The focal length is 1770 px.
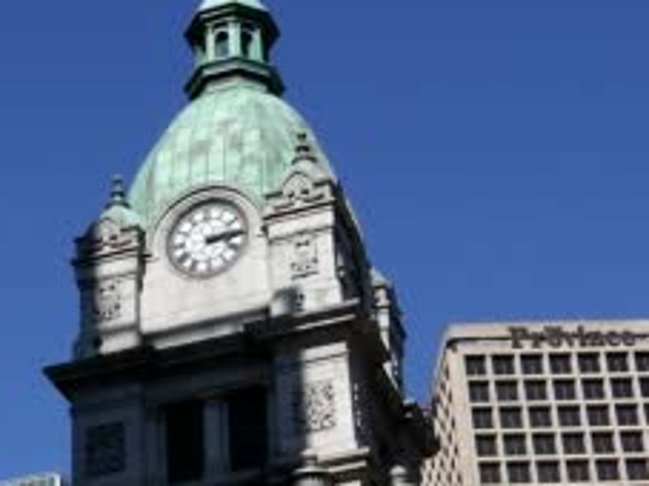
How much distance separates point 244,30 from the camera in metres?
64.7

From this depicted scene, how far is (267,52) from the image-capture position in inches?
2604

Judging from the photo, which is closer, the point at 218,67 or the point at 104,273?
the point at 104,273

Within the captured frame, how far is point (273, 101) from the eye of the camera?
59.8 metres

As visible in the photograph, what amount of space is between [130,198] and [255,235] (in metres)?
5.66

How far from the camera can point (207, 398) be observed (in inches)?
1970

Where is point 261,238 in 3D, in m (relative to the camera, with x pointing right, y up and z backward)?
(-1.88, 0.13, -52.63)

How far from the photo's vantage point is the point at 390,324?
188 ft

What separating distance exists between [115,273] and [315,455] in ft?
30.8

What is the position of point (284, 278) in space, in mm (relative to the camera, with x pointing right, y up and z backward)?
(-1165, -1036, -51157)

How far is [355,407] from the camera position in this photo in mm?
48768

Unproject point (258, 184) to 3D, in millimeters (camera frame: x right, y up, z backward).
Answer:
(-2039, 1811, -54569)

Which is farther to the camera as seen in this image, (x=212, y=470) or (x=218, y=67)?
(x=218, y=67)

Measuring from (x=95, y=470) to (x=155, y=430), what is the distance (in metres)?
2.03

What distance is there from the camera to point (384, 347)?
171 ft

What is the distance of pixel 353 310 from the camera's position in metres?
48.7

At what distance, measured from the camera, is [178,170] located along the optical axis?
183ft

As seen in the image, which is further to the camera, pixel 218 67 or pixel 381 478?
pixel 218 67

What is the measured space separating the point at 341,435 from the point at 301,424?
119 cm

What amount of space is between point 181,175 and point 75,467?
10.5 meters

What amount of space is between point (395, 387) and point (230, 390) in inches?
262
